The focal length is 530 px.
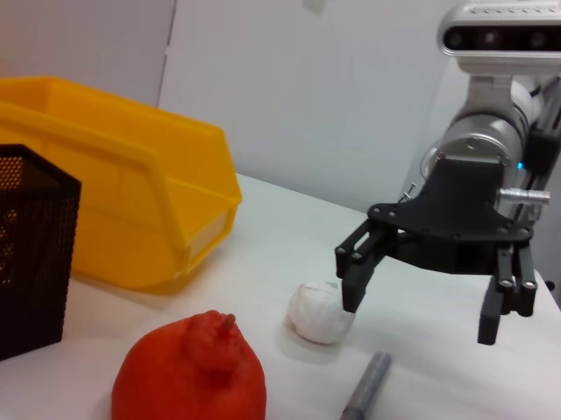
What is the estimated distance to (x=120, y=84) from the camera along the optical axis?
0.707m

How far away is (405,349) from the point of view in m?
0.441

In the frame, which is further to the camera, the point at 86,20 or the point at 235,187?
the point at 86,20

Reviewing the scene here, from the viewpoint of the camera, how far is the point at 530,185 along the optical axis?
200.1cm

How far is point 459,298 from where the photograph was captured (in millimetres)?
566

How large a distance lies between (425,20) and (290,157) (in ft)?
0.873

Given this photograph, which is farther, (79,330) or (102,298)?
(102,298)

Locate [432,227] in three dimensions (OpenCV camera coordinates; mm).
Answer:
(95, 9, 323)

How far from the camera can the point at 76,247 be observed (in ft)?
1.364

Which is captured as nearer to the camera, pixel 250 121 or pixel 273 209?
pixel 273 209

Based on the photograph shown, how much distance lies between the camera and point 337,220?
714 millimetres

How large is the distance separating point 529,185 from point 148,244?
6.291 feet

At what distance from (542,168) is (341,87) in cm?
146.1

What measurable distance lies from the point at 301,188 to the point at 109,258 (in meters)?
0.453

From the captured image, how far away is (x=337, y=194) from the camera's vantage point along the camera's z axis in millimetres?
818

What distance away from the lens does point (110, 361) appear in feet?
1.110

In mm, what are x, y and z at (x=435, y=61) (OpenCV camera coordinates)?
(220, -207, 736)

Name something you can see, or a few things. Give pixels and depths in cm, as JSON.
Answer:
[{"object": "paper ball", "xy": [322, 311], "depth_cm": 39.8}]
